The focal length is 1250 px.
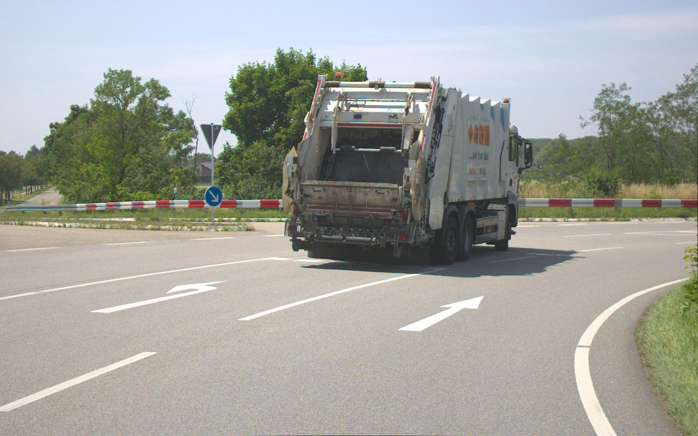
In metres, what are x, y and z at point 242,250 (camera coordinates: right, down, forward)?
(-2.22, 0.78, 26.52)

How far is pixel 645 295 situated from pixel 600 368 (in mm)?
8173

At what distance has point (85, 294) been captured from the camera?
54.2ft

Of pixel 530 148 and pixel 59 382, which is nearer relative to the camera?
pixel 59 382

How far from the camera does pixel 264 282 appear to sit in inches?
756

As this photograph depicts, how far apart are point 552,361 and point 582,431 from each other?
3.38 m

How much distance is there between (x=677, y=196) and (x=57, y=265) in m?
38.4

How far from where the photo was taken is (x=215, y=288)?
17.8 metres

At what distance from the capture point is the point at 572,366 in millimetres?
11078

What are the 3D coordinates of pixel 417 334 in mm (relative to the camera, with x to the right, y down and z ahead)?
(744, 1273, 13189)

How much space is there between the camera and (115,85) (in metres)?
77.0

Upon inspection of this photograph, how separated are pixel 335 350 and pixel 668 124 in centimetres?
5238

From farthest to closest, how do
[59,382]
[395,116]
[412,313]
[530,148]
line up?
[530,148] > [395,116] > [412,313] > [59,382]

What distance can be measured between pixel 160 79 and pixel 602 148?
2798 centimetres

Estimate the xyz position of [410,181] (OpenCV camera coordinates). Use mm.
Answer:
(1196, -597, 23224)

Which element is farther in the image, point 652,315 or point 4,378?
point 652,315

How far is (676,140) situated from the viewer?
61143 mm

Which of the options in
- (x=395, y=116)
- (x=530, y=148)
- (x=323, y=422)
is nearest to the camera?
(x=323, y=422)

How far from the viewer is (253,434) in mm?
7791

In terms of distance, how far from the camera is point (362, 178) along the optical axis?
23.6m

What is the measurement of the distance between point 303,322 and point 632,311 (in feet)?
16.3

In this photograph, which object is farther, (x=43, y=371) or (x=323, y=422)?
(x=43, y=371)

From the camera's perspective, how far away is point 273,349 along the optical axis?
11771mm
